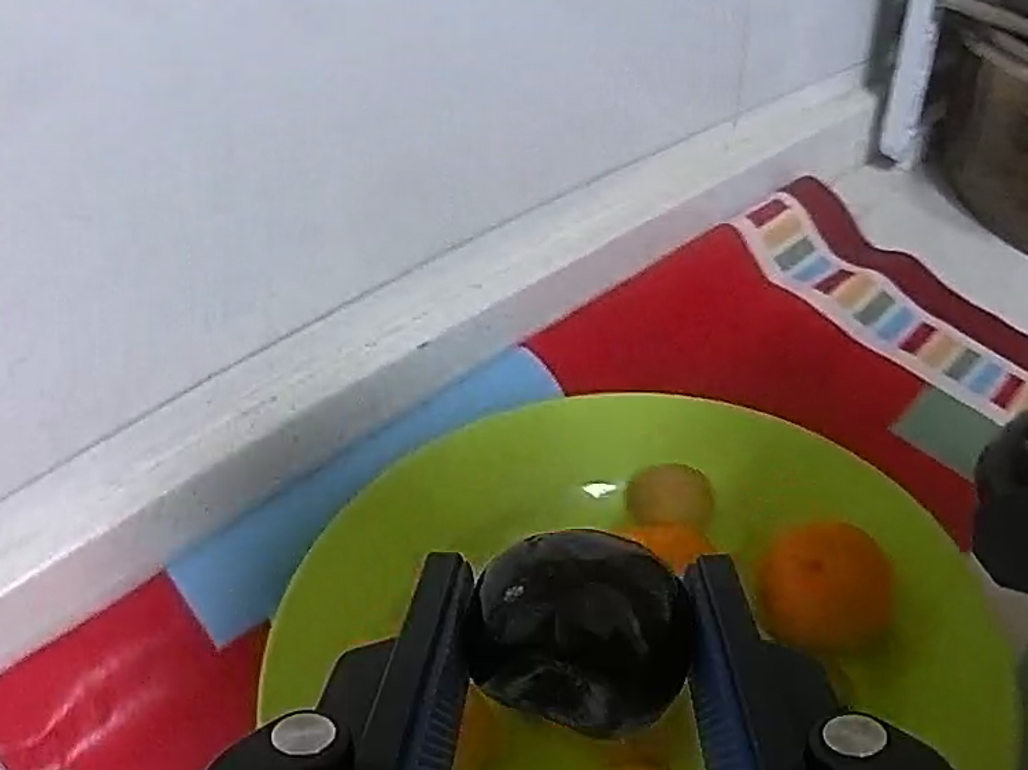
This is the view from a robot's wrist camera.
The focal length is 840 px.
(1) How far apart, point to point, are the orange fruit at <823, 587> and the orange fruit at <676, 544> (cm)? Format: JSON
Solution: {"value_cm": 4.3}
